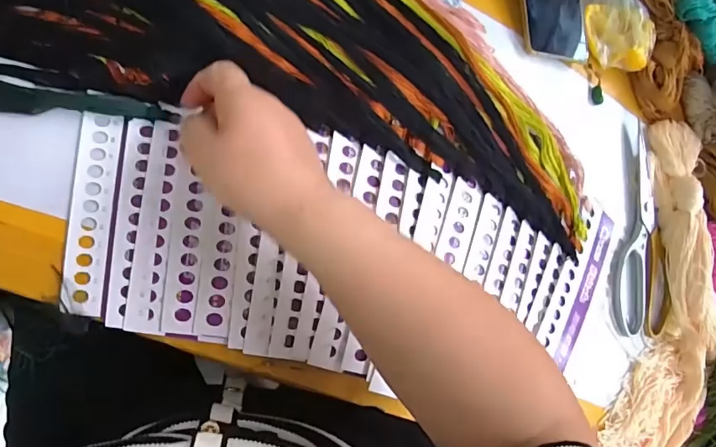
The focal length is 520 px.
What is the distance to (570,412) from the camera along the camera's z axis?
10.98 inches

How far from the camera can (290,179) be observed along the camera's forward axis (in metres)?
0.298

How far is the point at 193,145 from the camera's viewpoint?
31.9cm

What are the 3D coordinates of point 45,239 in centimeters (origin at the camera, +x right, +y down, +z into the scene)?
(-22.8, 0.7, 33.5)

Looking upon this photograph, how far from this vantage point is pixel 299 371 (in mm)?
387

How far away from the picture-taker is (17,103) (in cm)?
33.5

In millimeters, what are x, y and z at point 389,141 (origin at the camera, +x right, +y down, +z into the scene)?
(27, -64, 412)

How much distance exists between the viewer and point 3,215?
0.326 m

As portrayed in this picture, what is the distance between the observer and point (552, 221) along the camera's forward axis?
1.491ft

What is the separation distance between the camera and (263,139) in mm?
305

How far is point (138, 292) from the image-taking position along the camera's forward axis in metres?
0.351
